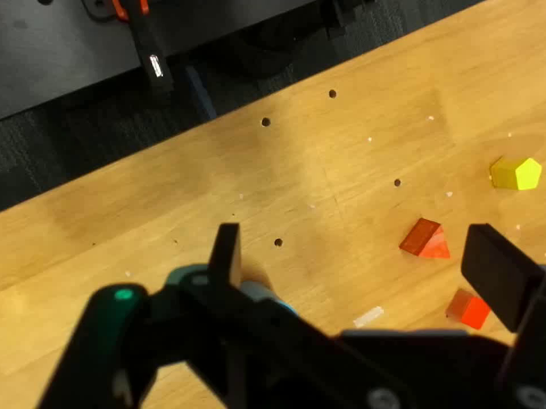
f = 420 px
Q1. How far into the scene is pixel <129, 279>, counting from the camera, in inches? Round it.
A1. 17 inches

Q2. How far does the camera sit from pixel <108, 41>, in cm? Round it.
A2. 39 centimetres

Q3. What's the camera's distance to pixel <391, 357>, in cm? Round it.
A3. 9 centimetres

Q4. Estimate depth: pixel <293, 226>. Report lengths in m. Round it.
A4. 0.47 metres

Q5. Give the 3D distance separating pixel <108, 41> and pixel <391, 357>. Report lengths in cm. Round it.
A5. 40 centimetres

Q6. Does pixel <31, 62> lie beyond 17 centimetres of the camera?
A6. yes

